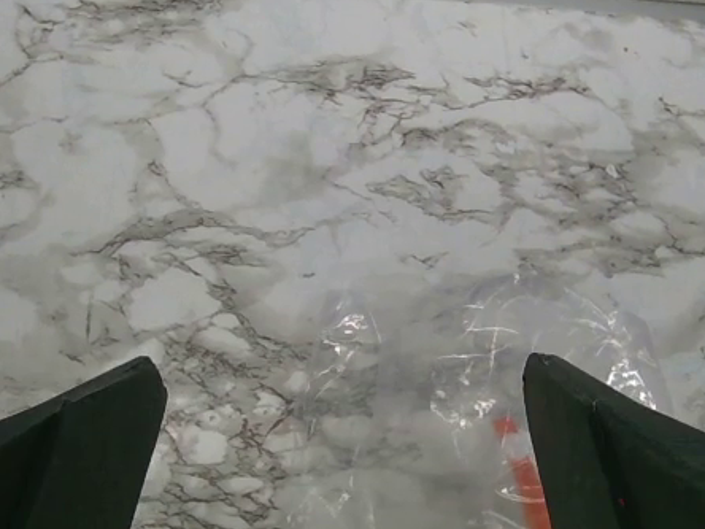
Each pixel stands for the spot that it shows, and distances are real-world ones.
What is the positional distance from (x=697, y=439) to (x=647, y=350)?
1.265ft

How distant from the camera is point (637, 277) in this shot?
45.4 centimetres

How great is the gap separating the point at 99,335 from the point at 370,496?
0.201 metres

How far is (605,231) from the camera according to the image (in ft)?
1.514

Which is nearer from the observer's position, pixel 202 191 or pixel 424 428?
pixel 424 428

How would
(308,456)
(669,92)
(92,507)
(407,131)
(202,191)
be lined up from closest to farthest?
(92,507)
(308,456)
(202,191)
(407,131)
(669,92)

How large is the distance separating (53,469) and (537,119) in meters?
0.454

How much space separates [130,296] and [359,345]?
153 millimetres

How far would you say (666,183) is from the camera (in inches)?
18.88

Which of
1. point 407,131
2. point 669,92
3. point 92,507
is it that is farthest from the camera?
point 669,92

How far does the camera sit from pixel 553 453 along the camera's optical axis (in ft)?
0.419

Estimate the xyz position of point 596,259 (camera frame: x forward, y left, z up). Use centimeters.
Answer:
(45.4, -18.0, 0.3)

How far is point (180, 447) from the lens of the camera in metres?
0.386

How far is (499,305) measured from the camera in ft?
1.429

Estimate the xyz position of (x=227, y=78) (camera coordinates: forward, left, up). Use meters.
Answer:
(0.463, 0.091, 0.135)

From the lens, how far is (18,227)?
414mm

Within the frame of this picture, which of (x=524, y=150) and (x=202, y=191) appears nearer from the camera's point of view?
(x=202, y=191)

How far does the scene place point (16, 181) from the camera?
1.389ft

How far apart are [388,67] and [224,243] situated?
0.609ft

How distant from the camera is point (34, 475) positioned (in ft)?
0.300

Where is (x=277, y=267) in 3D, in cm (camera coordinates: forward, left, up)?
(42.6, 5.1, -0.2)

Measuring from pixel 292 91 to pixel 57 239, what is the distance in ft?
0.634

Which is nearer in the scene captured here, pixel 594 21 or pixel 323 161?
pixel 323 161
